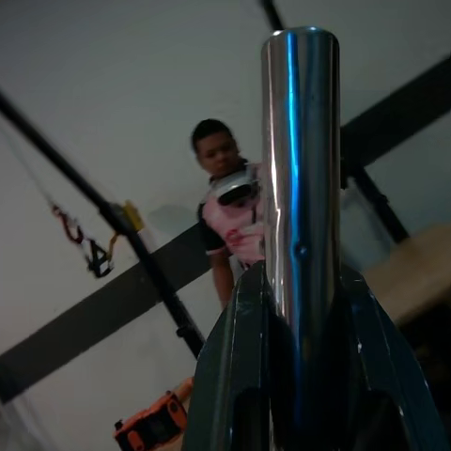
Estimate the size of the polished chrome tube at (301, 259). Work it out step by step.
Physical size ≈ 8.7 cm
Edges: (300, 28), (303, 427)
Apparent size = √((303 − 300)² + (427 − 28)²) = 399 px
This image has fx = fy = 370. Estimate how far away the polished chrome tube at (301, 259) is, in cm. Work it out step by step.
Distance from the camera = focal length × physical size / apparent size = 370 × 8.7 / 399 = 8.1 cm
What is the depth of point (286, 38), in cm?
8.2
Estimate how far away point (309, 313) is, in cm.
7.8
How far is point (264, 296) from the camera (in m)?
0.081
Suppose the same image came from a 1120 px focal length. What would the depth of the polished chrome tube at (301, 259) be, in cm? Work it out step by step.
Distance from the camera = focal length × physical size / apparent size = 1120 × 8.7 / 399 = 24.4 cm
